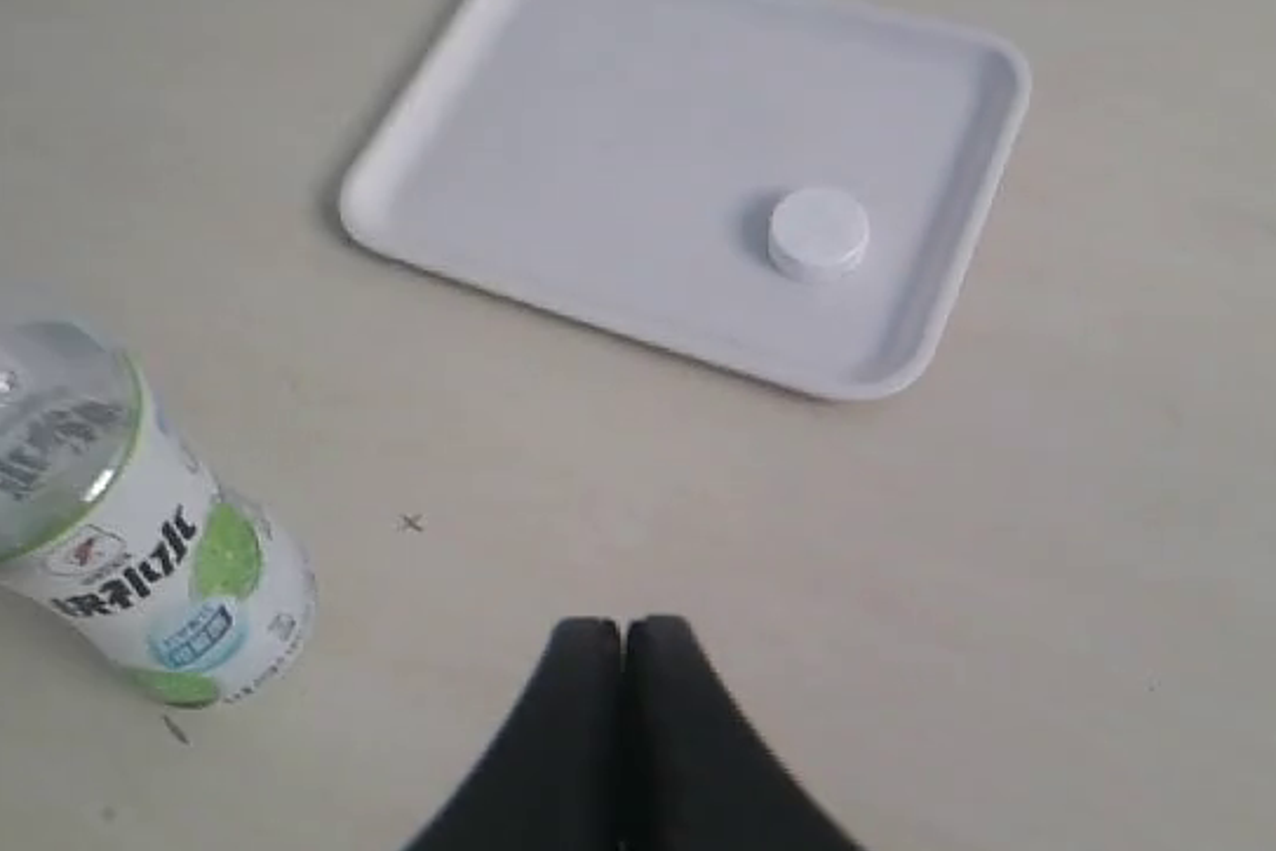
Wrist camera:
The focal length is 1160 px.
### narrower than 7 cm, the white bottle cap at [816, 245]?
yes

### Give me the depth of the white tray. (Unit: centimetres) A rough figure will do.
Maybe 51 cm.

